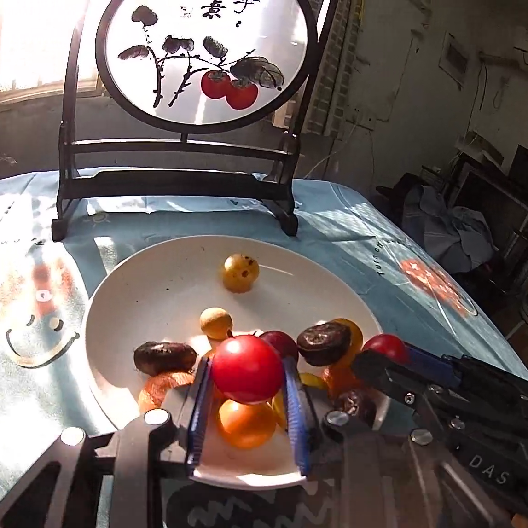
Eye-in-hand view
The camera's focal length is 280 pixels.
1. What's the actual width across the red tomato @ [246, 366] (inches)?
1.1 in
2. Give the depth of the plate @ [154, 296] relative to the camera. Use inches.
10.1 in
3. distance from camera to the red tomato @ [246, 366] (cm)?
10.8 cm
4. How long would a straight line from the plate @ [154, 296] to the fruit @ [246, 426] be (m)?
0.156 m
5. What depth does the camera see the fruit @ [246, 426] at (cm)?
15.1 cm
